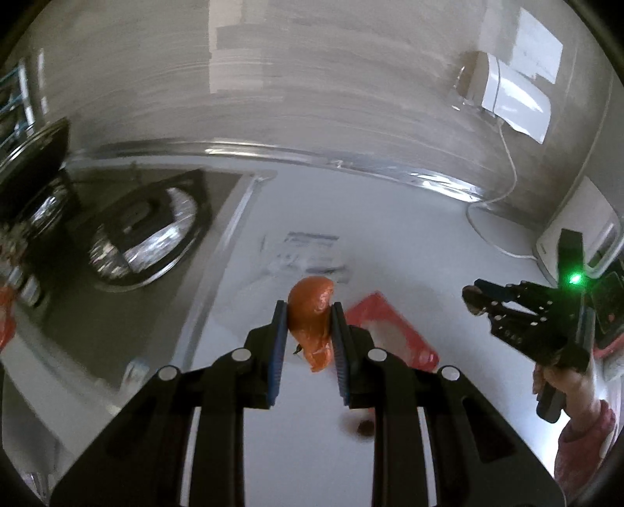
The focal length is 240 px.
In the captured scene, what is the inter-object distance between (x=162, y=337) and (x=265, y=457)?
157 millimetres

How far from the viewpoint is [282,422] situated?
0.18 m

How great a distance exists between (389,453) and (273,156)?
0.49m

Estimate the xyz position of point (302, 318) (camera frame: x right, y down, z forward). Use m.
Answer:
(-0.003, 0.033, 0.121)

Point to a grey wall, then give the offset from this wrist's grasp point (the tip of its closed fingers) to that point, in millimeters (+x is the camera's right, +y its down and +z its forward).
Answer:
[312, 78], offset (8, -338, 203)

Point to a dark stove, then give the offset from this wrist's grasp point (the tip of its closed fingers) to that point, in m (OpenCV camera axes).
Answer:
(129, 234), offset (-0.236, -0.061, 0.121)

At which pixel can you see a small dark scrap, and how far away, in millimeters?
(366, 428), 177 millimeters

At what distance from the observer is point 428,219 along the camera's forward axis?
38.9cm

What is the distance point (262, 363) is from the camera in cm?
7.3

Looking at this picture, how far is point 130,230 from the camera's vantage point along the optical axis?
25.6 cm

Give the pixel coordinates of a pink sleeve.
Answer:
(585,448)

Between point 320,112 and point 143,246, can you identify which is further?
point 320,112

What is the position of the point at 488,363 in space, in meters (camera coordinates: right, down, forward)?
(0.235, 0.142, 0.222)

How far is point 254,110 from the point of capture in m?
0.39

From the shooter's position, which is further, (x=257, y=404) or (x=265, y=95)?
(x=265, y=95)

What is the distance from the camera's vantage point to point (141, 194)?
11.75 inches

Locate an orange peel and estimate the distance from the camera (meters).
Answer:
[310, 320], 0.121 meters

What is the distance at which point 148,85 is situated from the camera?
332 millimetres

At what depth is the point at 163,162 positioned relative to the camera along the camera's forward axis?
430 millimetres

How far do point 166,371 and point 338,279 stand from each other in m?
0.24

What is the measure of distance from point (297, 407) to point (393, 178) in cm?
43.7

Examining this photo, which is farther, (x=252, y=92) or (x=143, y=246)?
(x=252, y=92)

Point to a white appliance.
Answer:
(591,212)
